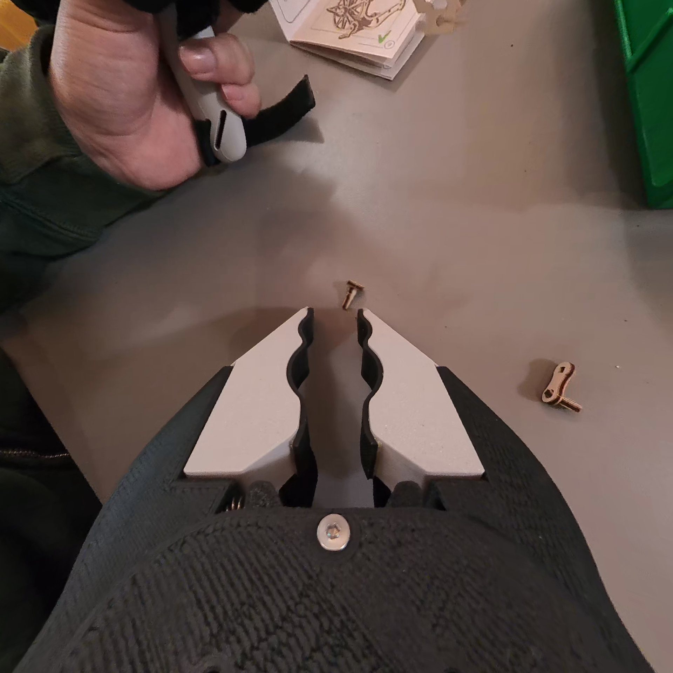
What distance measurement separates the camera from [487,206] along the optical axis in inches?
6.22

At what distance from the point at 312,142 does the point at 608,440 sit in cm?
23.1

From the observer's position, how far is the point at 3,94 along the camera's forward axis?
12.8 cm

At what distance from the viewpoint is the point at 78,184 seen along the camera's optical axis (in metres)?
0.152

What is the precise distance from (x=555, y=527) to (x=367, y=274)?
0.433 ft

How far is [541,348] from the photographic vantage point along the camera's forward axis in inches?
5.47

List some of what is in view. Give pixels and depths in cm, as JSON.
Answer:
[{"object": "instruction booklet", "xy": [349, 36], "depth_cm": 18.7}, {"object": "grey table", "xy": [473, 217], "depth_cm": 15.8}, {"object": "peg", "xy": [557, 390], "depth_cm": 12.7}, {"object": "small wooden pin", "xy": [349, 293], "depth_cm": 15.7}]

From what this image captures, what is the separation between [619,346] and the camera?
13.3 cm

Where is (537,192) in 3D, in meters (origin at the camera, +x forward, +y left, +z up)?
(0.155, -0.110, 0.079)

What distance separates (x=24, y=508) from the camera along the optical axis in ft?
0.433

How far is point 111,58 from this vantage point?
4.48 inches

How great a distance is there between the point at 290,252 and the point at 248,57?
9.5cm

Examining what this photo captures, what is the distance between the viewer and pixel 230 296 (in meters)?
0.174

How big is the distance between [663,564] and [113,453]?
0.270m

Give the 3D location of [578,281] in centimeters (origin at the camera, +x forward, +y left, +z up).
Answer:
(14.2, -12.2, 2.8)

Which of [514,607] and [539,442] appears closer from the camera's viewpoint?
[514,607]

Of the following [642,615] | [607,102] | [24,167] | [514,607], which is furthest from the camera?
[607,102]

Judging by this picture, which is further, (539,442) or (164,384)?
(164,384)
